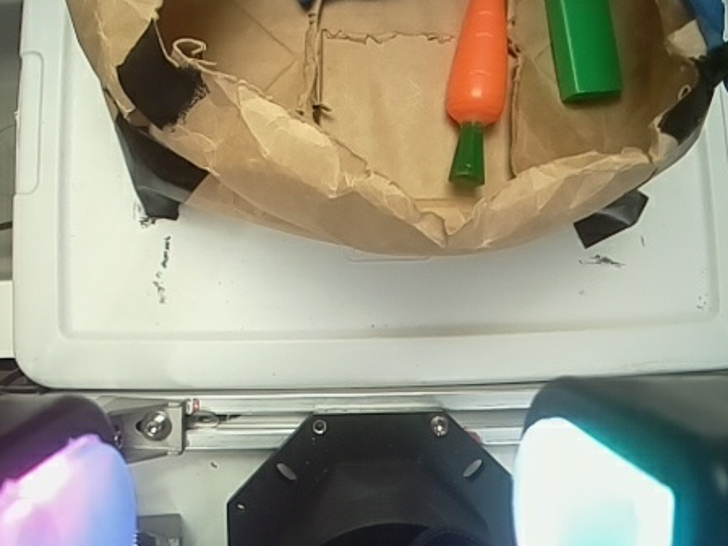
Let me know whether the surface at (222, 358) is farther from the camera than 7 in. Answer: Yes
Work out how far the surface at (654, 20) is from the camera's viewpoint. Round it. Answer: 11 in
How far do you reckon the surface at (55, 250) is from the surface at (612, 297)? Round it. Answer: 12 in
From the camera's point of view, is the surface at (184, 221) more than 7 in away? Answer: Yes
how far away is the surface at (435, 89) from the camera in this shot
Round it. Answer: 11 in
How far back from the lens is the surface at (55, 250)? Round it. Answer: 11 in
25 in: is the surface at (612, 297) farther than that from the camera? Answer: No
